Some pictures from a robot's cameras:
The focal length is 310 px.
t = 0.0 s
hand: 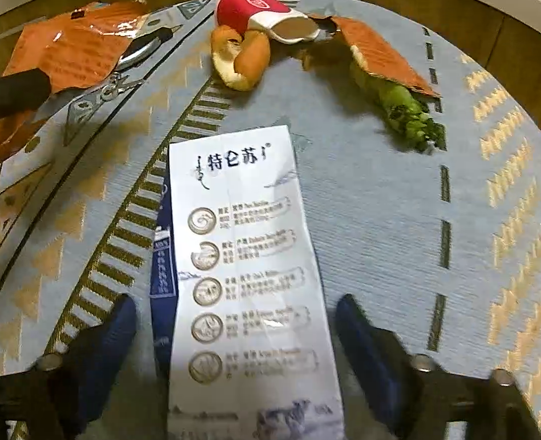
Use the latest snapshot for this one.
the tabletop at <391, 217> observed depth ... 150 mm
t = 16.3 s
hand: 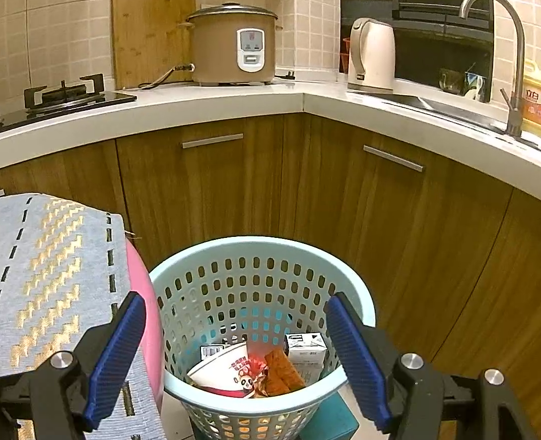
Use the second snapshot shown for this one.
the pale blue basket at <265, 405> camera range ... 214 mm
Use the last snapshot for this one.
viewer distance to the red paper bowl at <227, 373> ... 406 mm
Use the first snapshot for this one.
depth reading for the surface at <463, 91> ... 206 mm
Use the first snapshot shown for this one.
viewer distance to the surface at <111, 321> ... 90 mm
